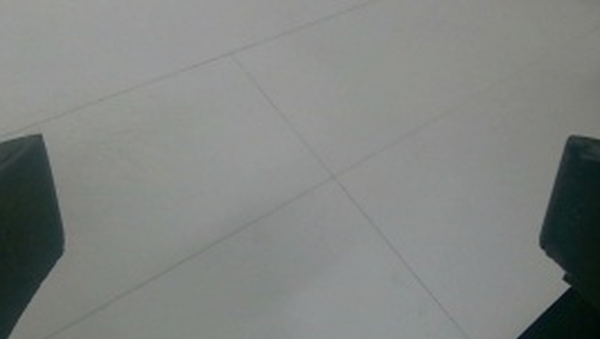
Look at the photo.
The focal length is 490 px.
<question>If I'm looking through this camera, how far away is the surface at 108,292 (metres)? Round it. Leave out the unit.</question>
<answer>0.19</answer>
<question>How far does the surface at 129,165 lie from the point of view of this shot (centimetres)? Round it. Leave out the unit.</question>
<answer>22</answer>
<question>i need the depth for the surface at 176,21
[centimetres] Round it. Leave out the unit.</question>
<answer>28</answer>
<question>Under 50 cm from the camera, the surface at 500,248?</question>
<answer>yes</answer>
